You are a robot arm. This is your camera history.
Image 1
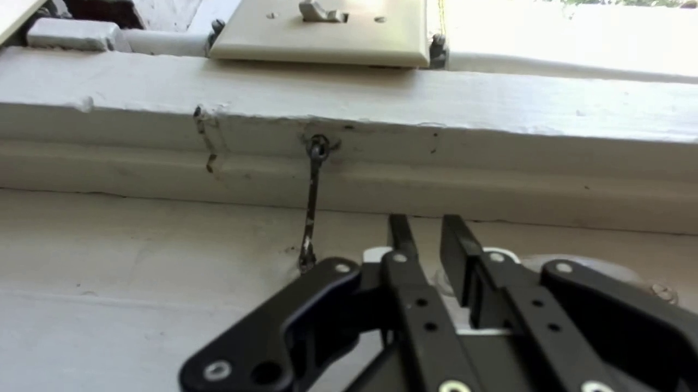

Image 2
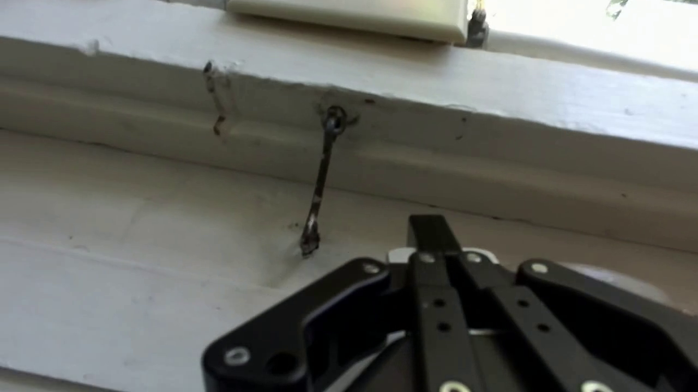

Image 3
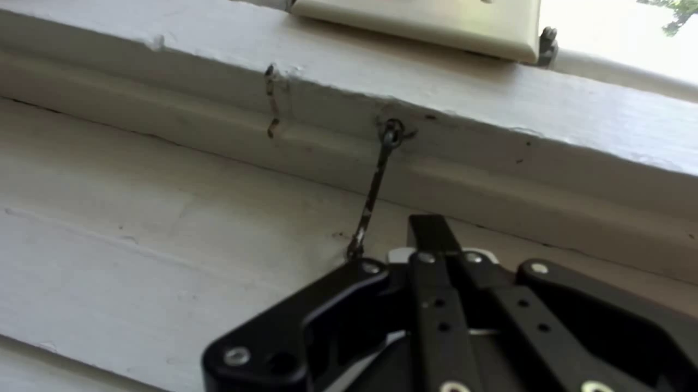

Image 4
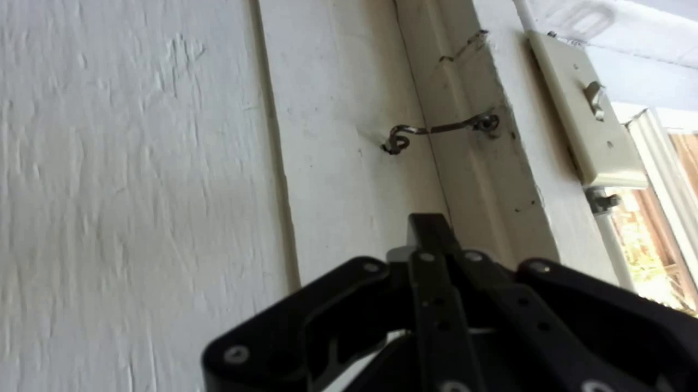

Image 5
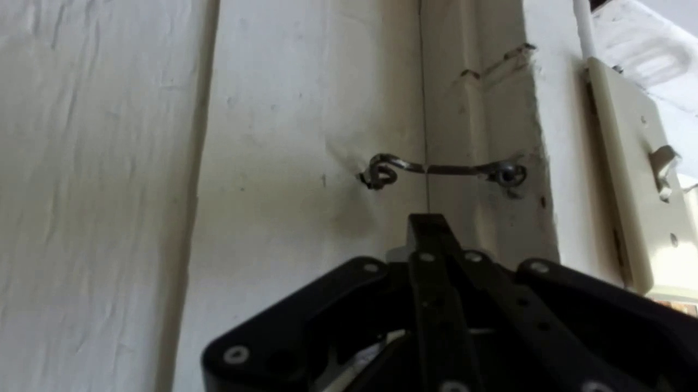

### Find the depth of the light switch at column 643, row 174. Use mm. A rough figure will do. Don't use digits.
one hundred seventy-nine millimetres

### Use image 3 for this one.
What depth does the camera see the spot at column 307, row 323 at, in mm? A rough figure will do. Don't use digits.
ninety-five millimetres

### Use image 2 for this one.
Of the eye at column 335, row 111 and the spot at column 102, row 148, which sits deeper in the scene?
the spot at column 102, row 148

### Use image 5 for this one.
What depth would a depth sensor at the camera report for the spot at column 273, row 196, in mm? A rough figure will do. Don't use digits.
one hundred sixty-three millimetres

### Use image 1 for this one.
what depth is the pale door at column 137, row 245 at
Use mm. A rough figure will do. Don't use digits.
two hundred sixteen millimetres

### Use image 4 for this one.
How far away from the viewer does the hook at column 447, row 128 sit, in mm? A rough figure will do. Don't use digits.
two hundred forty-six millimetres

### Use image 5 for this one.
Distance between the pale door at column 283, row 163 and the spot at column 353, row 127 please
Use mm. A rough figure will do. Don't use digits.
forty-three millimetres

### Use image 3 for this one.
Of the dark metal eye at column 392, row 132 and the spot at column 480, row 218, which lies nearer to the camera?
the dark metal eye at column 392, row 132

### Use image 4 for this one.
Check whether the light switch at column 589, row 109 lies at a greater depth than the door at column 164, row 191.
yes

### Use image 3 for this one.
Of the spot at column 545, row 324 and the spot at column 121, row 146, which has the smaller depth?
the spot at column 545, row 324

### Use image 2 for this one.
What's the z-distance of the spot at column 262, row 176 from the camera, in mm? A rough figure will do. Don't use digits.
two hundred twenty millimetres

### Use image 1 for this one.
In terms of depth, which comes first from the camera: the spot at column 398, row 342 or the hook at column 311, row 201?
the spot at column 398, row 342

